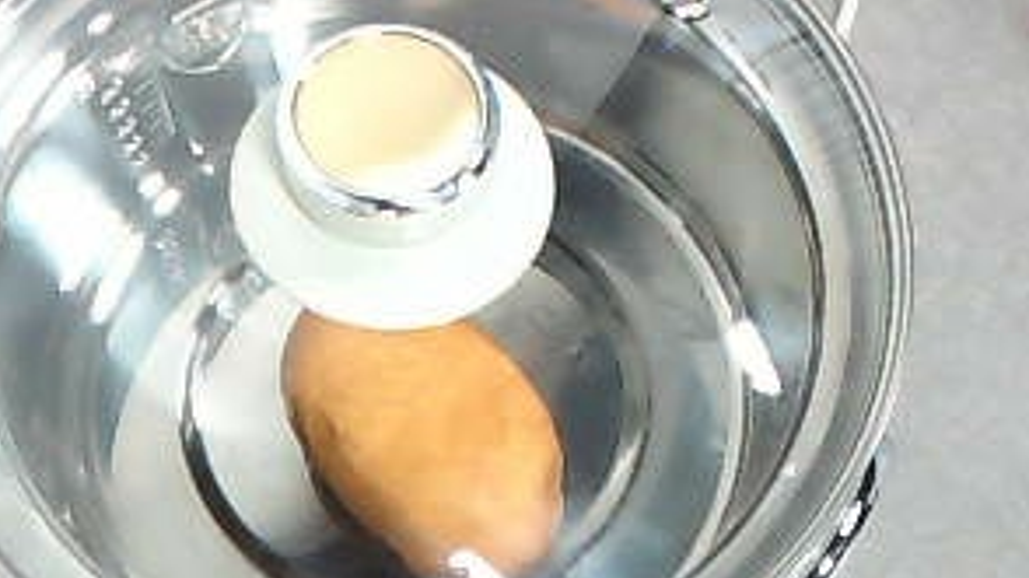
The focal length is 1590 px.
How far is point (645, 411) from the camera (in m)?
0.475
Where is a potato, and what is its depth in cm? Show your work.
Pixel: (421, 446)
Edges: (302, 446), (561, 446)
Apparent size = 561 - 302 = 259 px
Real size ≈ 6.8 cm
Depth = focal length × real size / apparent size = 1590 × 6.8 / 259 = 41.7 cm
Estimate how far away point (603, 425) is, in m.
0.481
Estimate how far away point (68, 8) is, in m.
0.398
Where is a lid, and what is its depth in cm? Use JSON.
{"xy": [386, 267], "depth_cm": 33.2}
